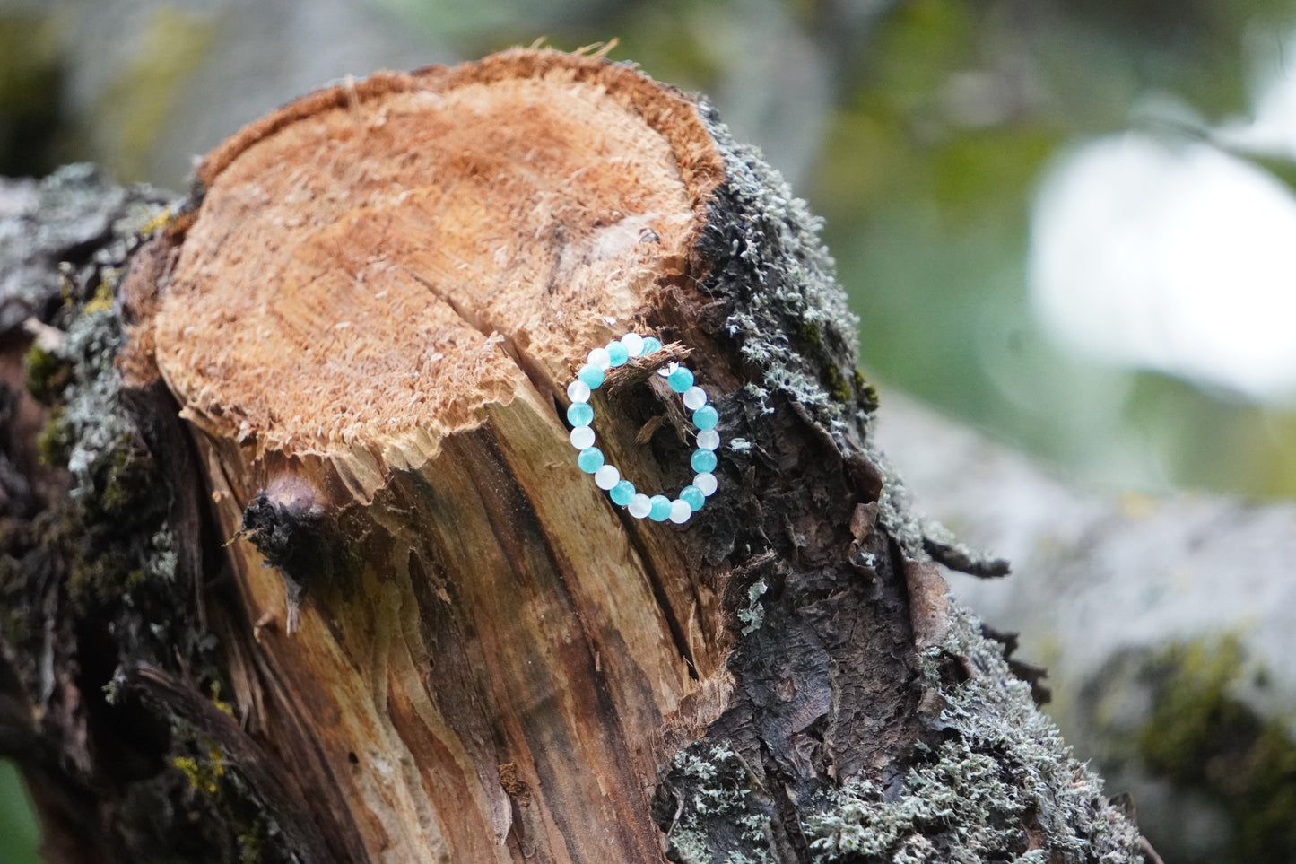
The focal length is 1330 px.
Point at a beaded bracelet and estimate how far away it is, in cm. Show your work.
Pixel: (611, 471)
Edge pixels: (599, 348), (687, 520)
Span in the image = √((687 − 599)² + (520 − 348)²) = 193 px
Actual span ≈ 6.6 cm
Depth = focal length × actual span / span in the image = 1330 × 6.6 / 193 = 45.5 cm
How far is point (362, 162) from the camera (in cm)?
55.1
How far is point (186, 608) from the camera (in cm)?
53.1
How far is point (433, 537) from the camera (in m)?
0.47
